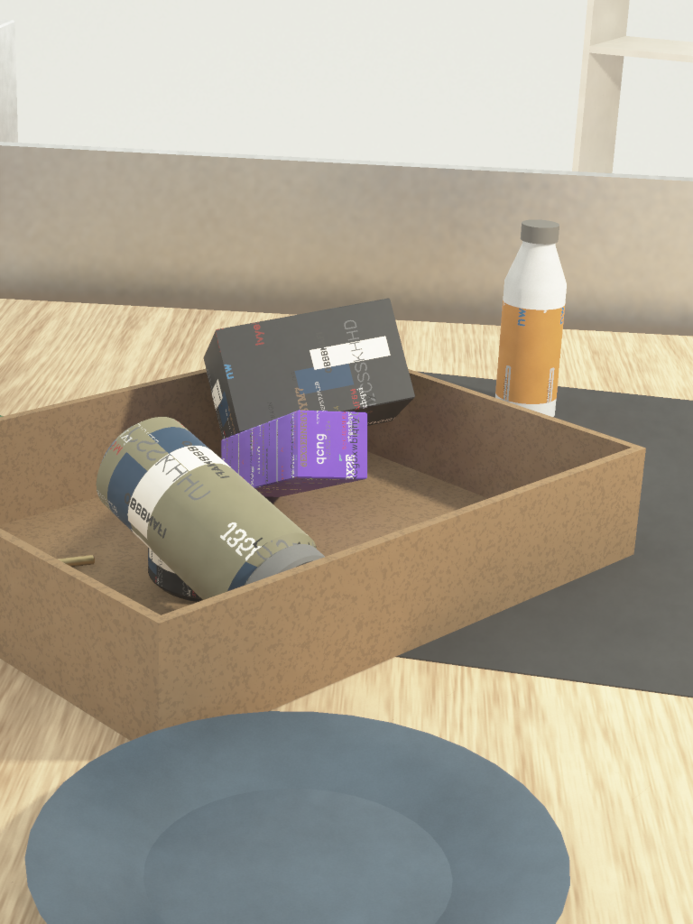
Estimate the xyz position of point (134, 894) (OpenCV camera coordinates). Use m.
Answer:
(-0.091, 0.187, 0.714)

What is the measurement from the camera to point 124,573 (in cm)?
102.6

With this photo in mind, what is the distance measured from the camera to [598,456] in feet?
3.581

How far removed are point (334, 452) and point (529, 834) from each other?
0.291 m

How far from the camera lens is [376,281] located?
164.8 centimetres

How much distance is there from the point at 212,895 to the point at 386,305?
520 millimetres

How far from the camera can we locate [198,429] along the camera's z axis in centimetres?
119.1

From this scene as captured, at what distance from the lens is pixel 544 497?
3.296 ft

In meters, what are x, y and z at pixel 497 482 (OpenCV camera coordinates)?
(0.106, 0.014, 1.161)

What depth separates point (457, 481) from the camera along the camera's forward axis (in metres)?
1.190

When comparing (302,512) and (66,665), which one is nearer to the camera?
(66,665)

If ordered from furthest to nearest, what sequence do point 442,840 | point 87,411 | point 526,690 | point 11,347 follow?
1. point 11,347
2. point 87,411
3. point 526,690
4. point 442,840

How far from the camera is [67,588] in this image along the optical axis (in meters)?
0.855

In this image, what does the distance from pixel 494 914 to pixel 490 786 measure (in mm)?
96

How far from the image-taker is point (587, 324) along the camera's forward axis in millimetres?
1654

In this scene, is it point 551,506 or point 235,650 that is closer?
point 235,650

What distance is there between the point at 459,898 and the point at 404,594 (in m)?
0.242
